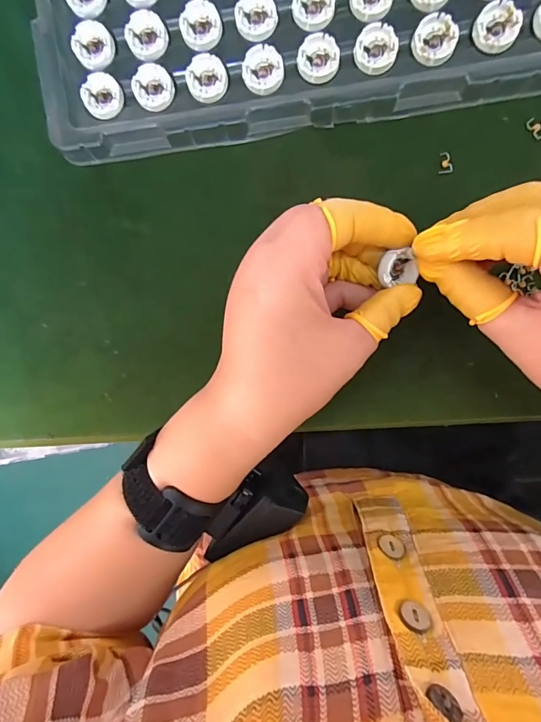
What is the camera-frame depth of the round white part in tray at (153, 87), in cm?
23.2
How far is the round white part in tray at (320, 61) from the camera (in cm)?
22.3
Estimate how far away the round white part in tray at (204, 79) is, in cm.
23.0
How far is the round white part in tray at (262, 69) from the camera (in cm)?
22.6
